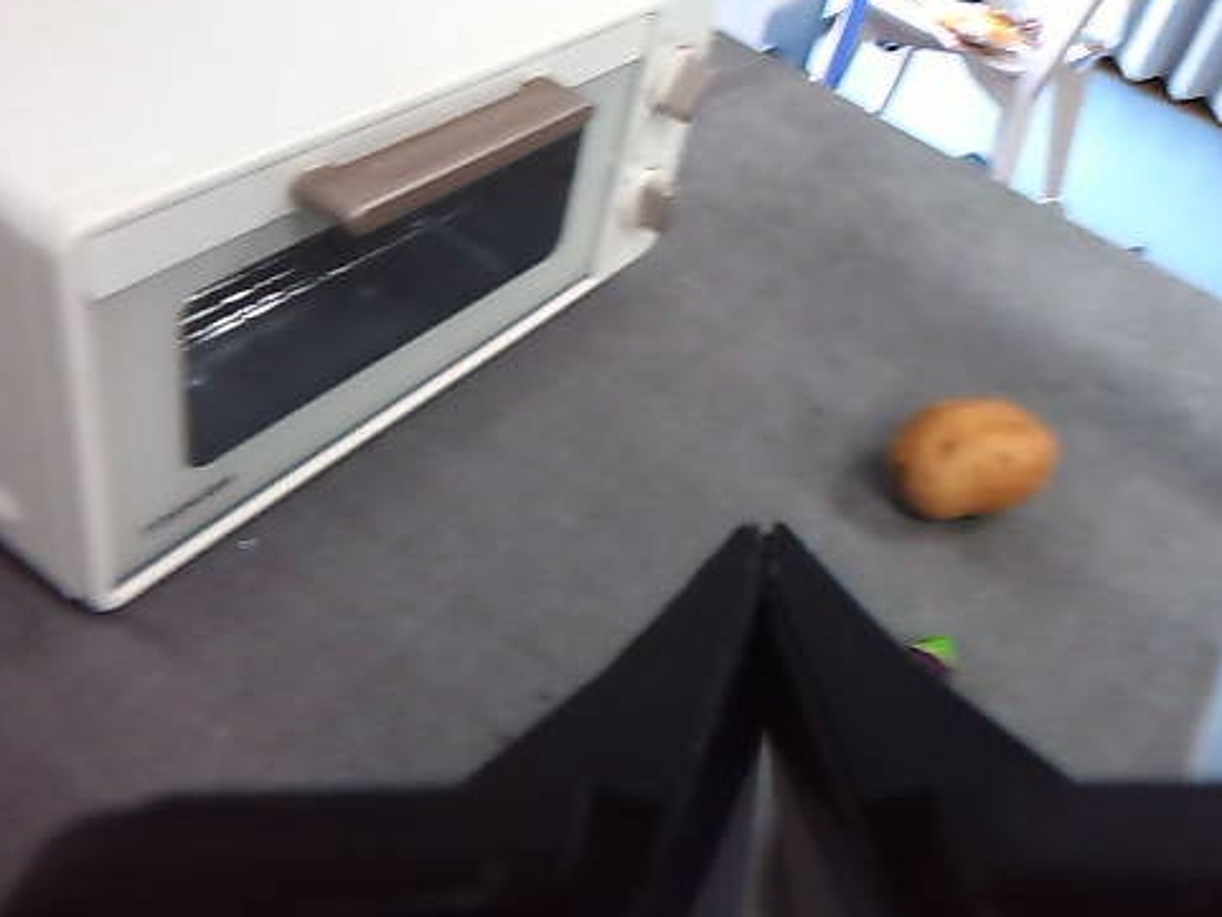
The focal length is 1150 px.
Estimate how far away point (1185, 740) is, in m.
0.553
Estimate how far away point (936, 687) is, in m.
0.092
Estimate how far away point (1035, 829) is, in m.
0.054
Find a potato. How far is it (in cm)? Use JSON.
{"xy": [971, 455], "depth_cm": 59.1}
